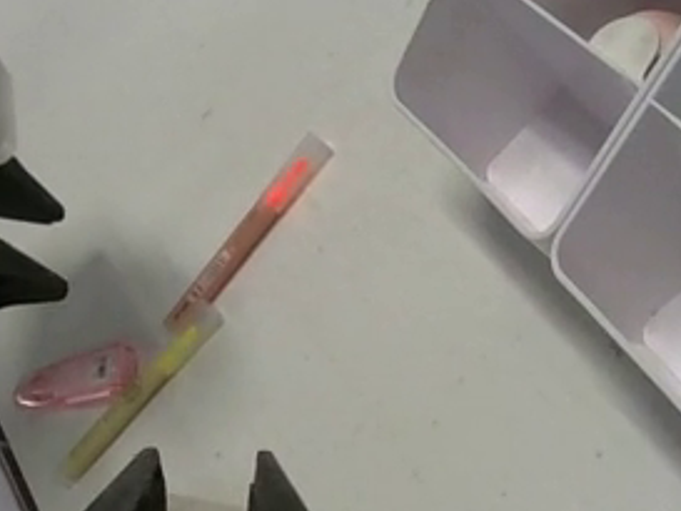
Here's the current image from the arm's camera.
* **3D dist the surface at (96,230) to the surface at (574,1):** 28.9 centimeters
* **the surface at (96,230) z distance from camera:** 54.2 centimeters
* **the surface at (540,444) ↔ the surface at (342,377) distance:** 9.3 centimeters
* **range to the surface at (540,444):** 34.4 centimeters
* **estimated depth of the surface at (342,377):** 40.5 centimeters
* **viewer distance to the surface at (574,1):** 37.0 centimeters
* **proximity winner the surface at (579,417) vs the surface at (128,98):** the surface at (579,417)
